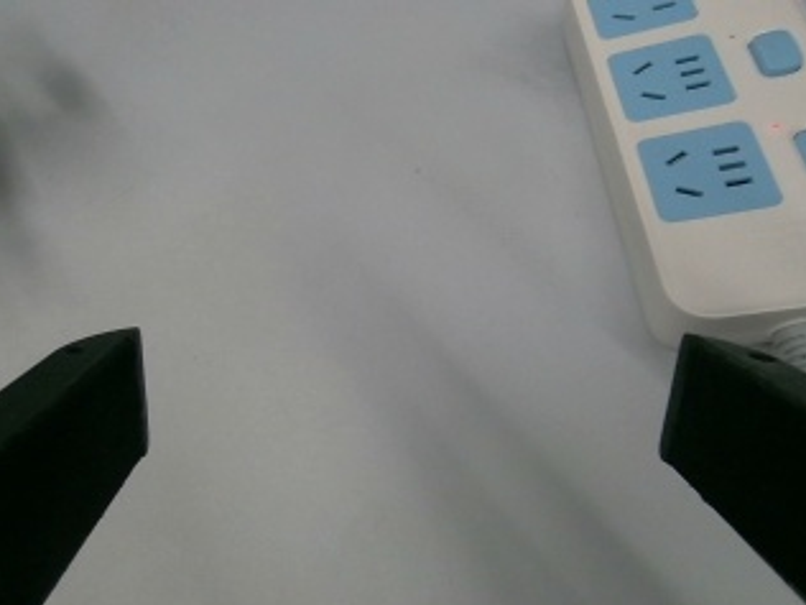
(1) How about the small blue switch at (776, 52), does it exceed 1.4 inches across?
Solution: No.
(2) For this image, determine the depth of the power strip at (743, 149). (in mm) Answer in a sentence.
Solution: The camera sees the power strip at (743, 149) at a depth of 174 millimeters.
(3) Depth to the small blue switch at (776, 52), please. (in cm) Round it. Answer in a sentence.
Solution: The distance from the camera to the small blue switch at (776, 52) is 18 centimeters.
